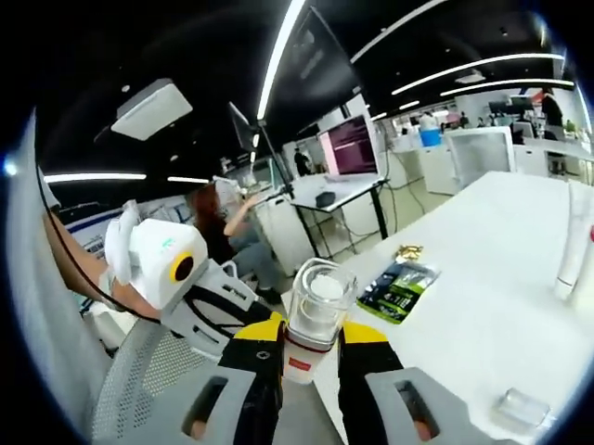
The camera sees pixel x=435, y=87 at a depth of 358.8 cm.
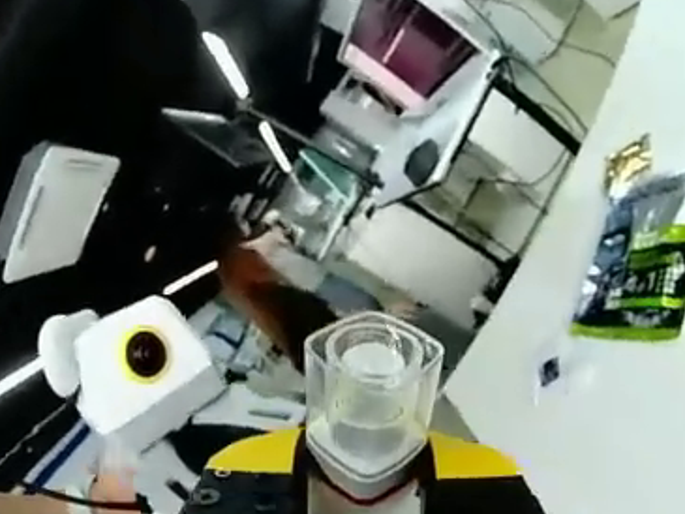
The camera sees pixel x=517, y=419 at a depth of 28.9 cm.
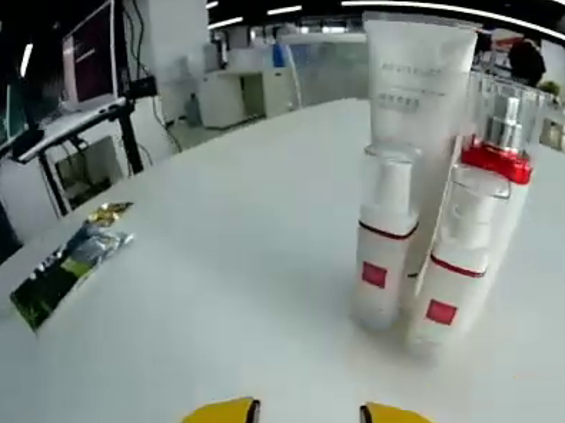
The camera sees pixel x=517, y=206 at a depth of 11.6 cm.
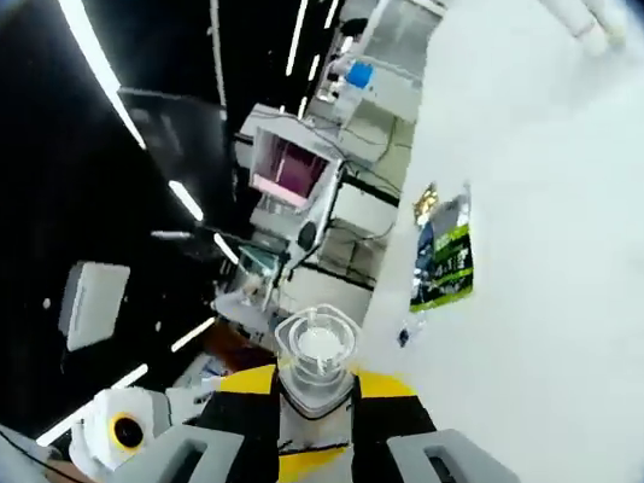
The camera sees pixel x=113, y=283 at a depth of 196.4 cm.
